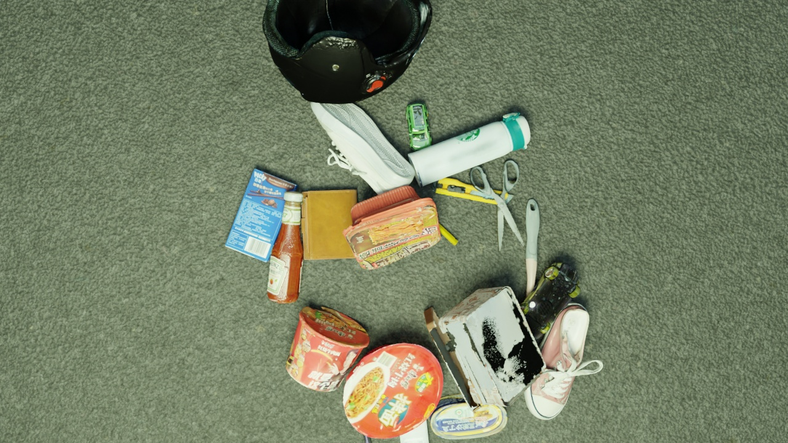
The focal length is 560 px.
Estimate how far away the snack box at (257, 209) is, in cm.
106.4
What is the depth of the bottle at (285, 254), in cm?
104.5
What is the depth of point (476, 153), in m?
1.008
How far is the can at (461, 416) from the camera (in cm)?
108.2
